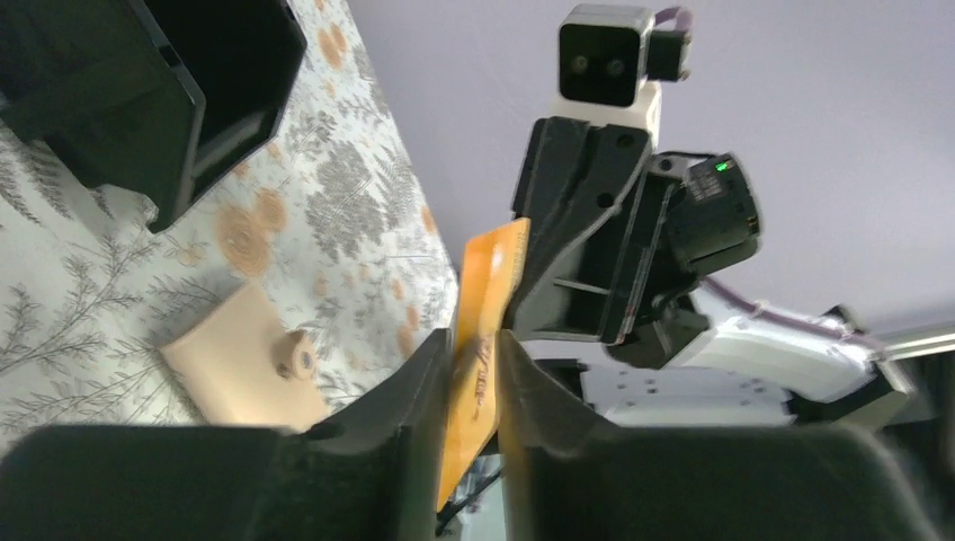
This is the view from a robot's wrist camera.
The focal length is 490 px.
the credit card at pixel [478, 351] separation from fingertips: 14 millimetres
